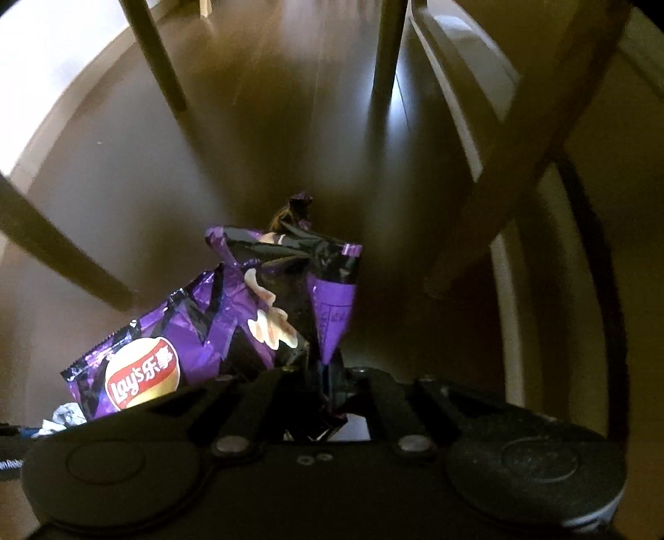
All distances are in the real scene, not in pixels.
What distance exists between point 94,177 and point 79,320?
26.0cm

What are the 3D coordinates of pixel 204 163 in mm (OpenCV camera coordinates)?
(-174, -171, 402)

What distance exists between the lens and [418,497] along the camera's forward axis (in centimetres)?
4.1

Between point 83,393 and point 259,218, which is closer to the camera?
point 83,393

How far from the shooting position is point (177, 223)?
14.61 inches

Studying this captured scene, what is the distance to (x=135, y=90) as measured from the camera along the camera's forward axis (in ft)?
1.639

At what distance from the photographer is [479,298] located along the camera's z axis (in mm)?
325

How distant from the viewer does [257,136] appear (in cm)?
41.5

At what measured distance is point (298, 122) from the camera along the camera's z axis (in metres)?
0.421

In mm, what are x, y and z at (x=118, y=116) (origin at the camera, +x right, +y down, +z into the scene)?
(-430, -343, 468)

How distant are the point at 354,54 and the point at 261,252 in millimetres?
575

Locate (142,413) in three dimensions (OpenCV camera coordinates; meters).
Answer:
(-0.045, 0.032, 0.062)

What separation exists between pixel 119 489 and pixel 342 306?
93 mm

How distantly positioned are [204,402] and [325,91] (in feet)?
1.676

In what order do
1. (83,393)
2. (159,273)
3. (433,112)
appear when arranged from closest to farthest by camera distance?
(83,393) < (159,273) < (433,112)

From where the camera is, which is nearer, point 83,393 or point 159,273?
point 83,393

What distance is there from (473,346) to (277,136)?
1.248 feet

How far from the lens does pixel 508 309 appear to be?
30.6cm

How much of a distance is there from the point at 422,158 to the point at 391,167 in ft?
0.169

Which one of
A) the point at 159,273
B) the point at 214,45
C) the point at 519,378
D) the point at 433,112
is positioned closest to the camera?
the point at 519,378

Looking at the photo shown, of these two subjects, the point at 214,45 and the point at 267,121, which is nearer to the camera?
the point at 267,121

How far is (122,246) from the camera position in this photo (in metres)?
0.364

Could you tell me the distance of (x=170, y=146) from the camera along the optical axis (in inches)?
16.52
